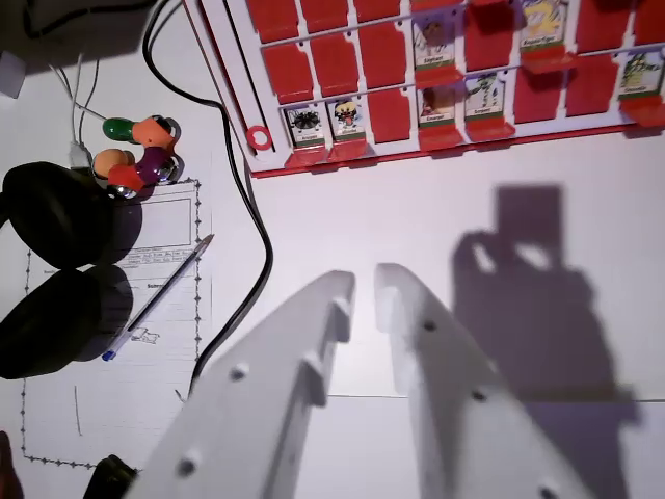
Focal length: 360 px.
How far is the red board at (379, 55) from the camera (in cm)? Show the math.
Real span ≈ 2.8 cm
Edges: (361, 58), (405, 51)
Span in the image = √((405 - 361)² + (58 - 51)²) = 45 px
Distance = focal length × real span / span in the image = 360 × 2.8 / 45 = 22.4 cm
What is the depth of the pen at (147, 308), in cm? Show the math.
Real span ≈ 14.4 cm
Edges: (104, 360), (211, 234)
Span in the image = √((211 - 104)² + (360 - 234)²) = 165 px
Distance = focal length × real span / span in the image = 360 × 14.4 / 165 = 31.4 cm
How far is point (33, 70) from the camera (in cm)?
37.4
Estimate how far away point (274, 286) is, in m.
0.289
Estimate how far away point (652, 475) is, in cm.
21.5
